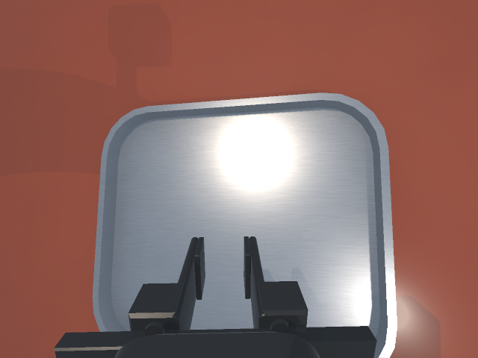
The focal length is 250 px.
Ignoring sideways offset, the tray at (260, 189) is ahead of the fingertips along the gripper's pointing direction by 4.7 inches.
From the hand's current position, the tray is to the right.
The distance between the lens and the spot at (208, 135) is 10.1 inches.
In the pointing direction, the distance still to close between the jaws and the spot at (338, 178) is 4.2 inches.
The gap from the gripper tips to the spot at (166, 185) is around 6.2 inches.
